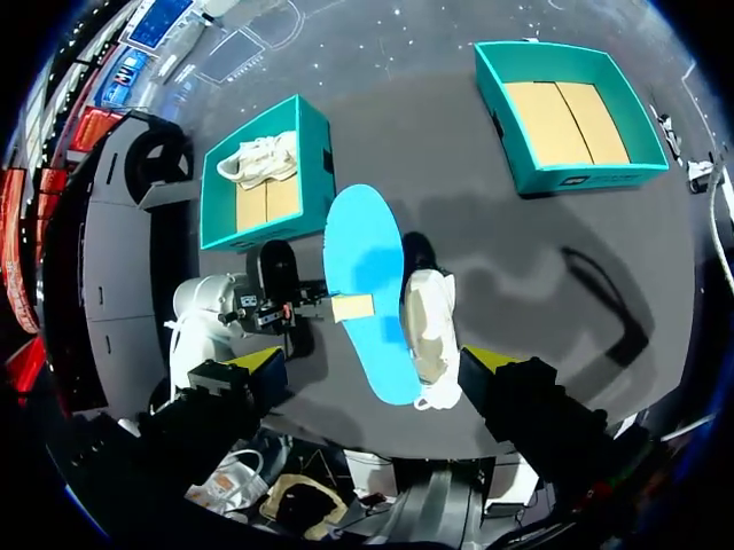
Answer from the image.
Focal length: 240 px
The camera is separated from the surface at (392, 86) by fifty centimetres.
The camera is separated from the surface at (279, 124) by fifty-two centimetres.
The camera is separated from the surface at (554, 222) by thirty-eight centimetres.
The camera is separated from the surface at (184, 348) by twenty-eight centimetres.
